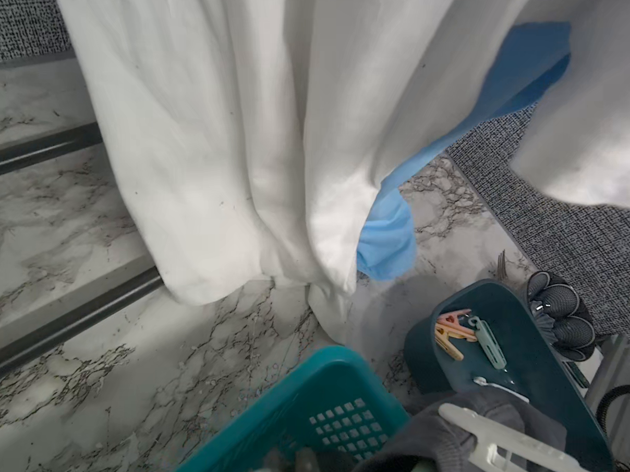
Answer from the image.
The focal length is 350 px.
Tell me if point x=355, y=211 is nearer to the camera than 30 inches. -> yep
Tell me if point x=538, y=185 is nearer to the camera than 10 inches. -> yep
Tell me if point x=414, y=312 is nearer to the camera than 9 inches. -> nope
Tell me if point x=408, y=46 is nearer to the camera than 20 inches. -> yep
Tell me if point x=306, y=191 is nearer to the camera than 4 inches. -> nope
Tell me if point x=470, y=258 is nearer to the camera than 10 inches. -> nope
